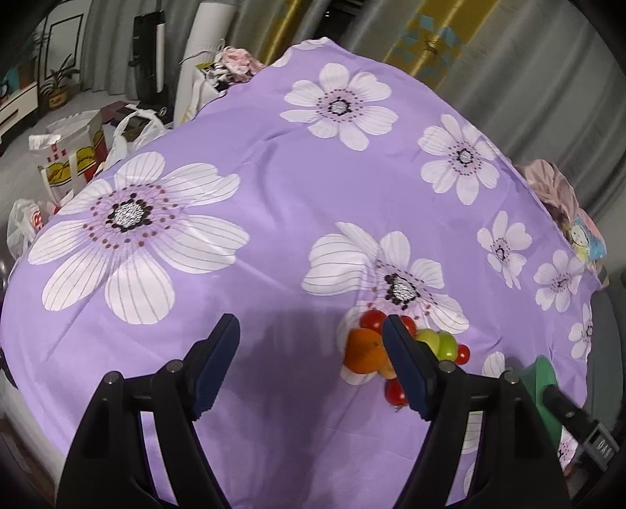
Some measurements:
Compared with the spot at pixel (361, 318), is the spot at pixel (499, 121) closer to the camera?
Nope
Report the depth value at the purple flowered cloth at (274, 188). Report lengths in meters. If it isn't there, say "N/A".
Roughly 0.295 metres
